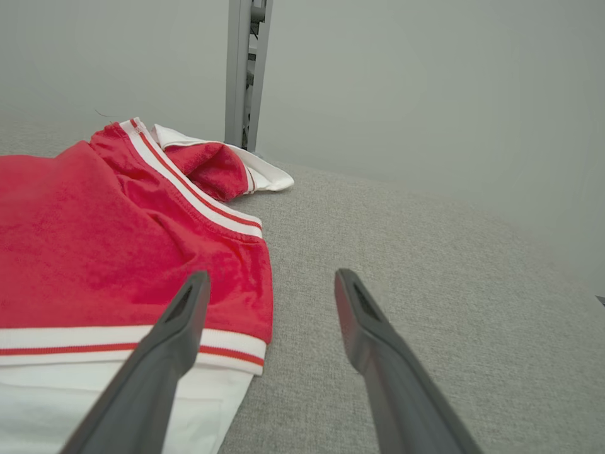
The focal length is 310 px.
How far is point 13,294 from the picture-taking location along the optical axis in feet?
0.468

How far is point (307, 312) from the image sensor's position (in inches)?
7.46

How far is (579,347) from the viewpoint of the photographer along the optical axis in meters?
0.232

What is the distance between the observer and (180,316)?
3.10 inches

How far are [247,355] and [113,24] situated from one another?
0.645 meters

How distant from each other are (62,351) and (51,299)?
33 millimetres

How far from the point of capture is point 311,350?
169 millimetres

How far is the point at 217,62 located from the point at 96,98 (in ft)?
0.864

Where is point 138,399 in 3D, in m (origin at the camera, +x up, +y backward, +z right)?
(-0.035, -0.057, -0.033)

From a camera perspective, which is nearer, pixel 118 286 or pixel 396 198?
pixel 118 286

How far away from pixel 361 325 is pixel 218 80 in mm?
612

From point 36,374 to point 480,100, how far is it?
69.6 cm

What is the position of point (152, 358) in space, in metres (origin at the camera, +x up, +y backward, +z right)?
(-0.030, -0.065, -0.034)

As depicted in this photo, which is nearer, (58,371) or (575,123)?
(58,371)

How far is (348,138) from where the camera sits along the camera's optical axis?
64.2 cm

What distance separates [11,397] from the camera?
10.8cm

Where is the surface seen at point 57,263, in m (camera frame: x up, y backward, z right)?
(-0.021, -0.162, -0.141)

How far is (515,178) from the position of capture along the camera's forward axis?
658mm

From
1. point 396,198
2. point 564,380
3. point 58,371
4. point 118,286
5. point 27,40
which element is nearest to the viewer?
point 58,371

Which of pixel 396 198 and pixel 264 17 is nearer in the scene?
pixel 396 198

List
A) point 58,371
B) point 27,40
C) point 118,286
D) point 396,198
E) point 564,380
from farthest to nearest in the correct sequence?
point 27,40 > point 396,198 > point 564,380 > point 118,286 > point 58,371

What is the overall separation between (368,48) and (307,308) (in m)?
0.516

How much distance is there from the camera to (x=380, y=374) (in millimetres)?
71
